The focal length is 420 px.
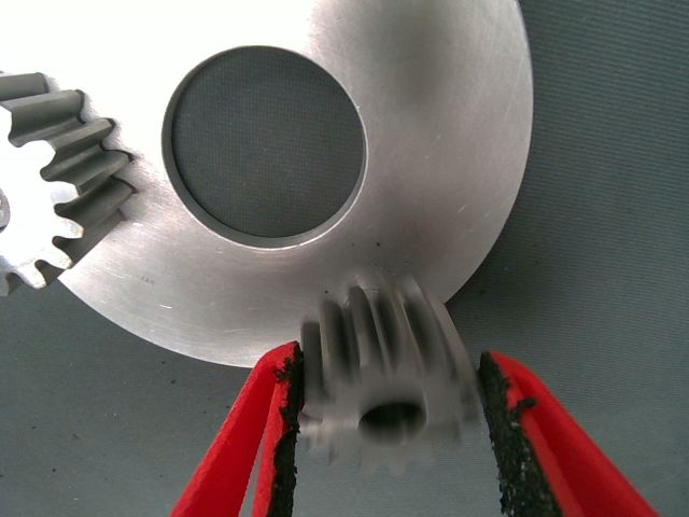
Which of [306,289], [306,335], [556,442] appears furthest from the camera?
[306,289]

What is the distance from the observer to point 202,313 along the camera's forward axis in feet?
0.405

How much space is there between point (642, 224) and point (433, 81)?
85mm

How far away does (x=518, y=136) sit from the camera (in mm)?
108

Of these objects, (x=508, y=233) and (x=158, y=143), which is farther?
(x=508, y=233)

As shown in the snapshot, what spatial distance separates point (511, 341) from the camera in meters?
0.149

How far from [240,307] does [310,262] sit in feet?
0.084

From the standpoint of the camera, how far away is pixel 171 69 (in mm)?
93

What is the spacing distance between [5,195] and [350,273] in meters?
0.080

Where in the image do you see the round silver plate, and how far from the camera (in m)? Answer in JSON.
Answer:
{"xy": [451, 140], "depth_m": 0.107}

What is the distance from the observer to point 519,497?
0.236 ft

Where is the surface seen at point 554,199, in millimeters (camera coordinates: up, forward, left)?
(19, 124, -61)

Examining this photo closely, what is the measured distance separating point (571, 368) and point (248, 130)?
143 mm

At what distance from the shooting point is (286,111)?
10.5 cm

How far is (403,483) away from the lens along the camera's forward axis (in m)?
0.182

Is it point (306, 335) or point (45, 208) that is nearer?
point (45, 208)

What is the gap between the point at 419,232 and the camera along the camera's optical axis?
11.8 centimetres

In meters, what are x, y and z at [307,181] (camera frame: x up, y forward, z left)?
(0.022, 0.113, 0.012)
